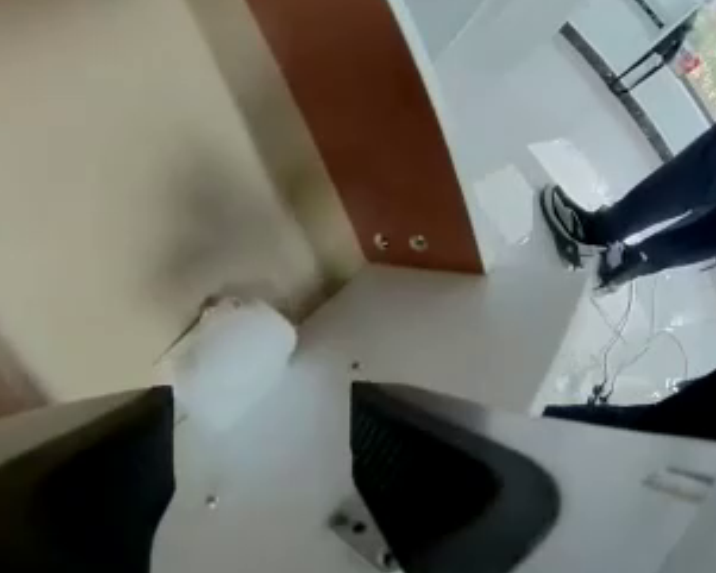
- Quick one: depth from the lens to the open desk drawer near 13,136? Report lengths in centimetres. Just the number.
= 11.2
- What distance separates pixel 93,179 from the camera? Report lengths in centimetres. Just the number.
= 14.5
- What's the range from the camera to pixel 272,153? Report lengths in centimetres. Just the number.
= 21.5
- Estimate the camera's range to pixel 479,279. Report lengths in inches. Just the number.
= 8.6
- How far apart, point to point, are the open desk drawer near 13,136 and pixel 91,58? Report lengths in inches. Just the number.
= 2.4
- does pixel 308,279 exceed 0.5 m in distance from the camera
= Nope.
